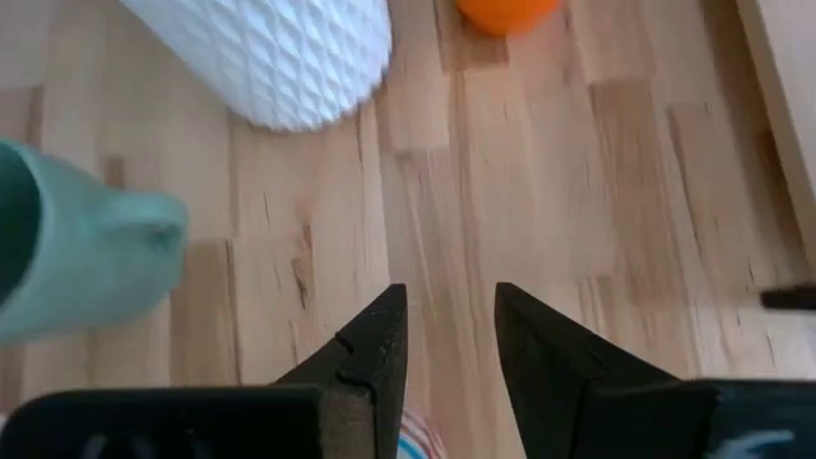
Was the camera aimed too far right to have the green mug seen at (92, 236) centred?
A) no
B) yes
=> B) yes
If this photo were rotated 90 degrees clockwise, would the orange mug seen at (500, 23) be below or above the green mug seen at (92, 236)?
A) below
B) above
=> A) below
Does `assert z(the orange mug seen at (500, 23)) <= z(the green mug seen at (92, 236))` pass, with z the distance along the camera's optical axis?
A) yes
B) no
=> B) no
